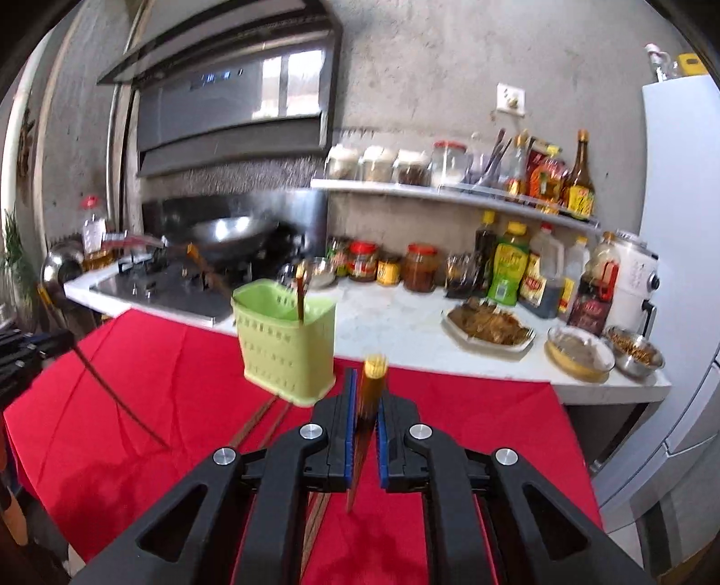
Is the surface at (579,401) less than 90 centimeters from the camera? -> yes
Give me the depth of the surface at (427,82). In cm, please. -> 62.5 centimeters
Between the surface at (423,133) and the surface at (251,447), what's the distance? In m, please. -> 0.824 meters
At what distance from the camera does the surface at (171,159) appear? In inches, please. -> 32.5 inches
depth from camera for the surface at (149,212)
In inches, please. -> 38.5 inches
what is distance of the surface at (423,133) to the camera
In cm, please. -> 69.2 centimeters
